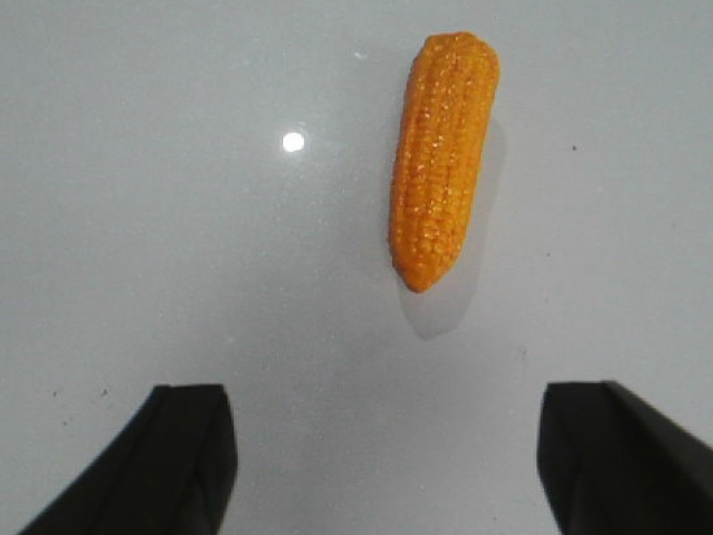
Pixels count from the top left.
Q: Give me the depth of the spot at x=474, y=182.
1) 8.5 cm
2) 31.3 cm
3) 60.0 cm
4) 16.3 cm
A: 2) 31.3 cm
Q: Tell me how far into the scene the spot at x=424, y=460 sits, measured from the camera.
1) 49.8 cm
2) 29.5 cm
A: 2) 29.5 cm
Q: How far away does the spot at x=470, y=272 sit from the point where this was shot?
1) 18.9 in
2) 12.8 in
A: 2) 12.8 in
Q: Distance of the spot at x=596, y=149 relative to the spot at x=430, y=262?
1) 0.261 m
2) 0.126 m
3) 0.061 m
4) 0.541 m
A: 2) 0.126 m
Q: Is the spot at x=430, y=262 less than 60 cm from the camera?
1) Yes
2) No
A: 1) Yes
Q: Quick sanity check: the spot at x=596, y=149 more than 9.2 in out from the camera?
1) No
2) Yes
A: 2) Yes
